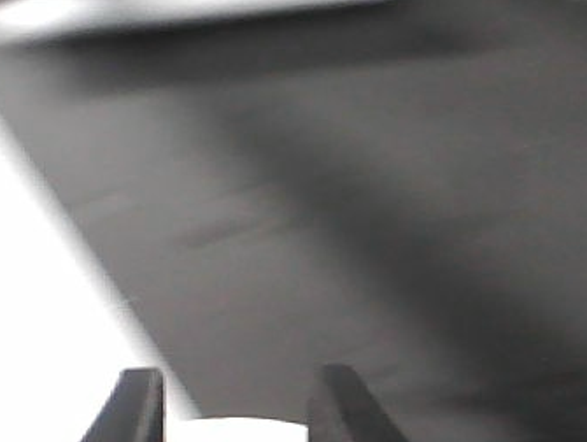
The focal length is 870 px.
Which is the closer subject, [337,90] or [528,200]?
[528,200]

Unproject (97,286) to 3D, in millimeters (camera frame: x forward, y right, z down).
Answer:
(439, -101, 34)

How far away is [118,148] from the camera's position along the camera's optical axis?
1.906 ft

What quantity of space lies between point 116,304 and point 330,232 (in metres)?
0.141

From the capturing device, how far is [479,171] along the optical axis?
60.2 centimetres

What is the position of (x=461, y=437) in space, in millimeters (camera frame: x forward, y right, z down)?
(402, 76, 98)

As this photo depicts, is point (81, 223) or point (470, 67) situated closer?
point (81, 223)

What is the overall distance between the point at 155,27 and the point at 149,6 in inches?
0.84

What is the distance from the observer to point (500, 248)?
0.529 metres

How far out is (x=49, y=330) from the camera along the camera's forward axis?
0.410 m

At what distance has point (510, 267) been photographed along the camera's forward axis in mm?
515

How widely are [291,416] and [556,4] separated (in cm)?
65.2

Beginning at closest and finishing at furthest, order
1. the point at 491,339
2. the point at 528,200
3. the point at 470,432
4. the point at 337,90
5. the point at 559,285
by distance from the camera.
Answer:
the point at 470,432
the point at 491,339
the point at 559,285
the point at 528,200
the point at 337,90

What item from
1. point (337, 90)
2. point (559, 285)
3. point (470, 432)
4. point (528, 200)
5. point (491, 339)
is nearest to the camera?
point (470, 432)

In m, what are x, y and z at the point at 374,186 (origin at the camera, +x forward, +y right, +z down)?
(0.571, 0.053, -0.022)

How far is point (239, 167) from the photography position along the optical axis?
574 mm

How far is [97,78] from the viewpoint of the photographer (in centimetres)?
66.5

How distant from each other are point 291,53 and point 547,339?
36.3cm

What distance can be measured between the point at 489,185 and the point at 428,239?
0.276ft

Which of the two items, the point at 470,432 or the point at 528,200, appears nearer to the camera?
the point at 470,432

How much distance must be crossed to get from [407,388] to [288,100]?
301 millimetres

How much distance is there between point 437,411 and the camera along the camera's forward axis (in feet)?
1.356

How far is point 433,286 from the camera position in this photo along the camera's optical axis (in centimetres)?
49.2
